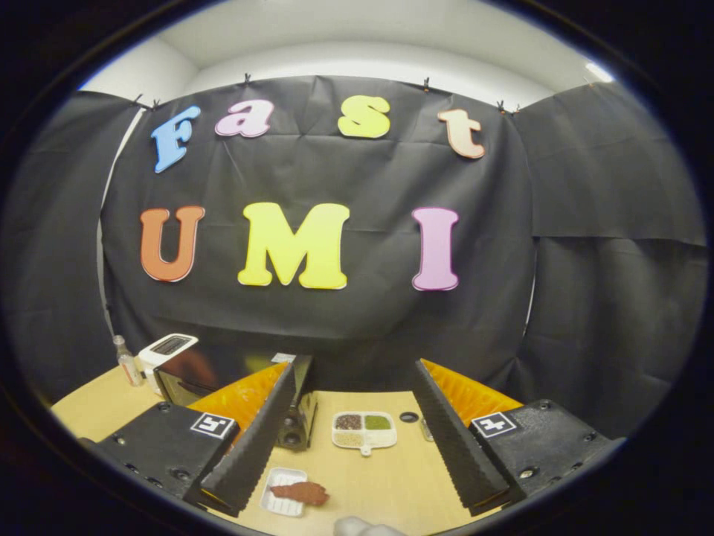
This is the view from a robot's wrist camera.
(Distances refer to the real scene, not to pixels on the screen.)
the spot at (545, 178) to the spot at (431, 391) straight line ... 98cm
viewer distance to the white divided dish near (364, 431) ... 45cm
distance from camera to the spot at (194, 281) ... 69cm
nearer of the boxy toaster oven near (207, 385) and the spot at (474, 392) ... the spot at (474, 392)
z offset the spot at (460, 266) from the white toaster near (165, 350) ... 27cm
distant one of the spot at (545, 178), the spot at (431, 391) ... the spot at (545, 178)
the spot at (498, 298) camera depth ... 74cm
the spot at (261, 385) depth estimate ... 11cm
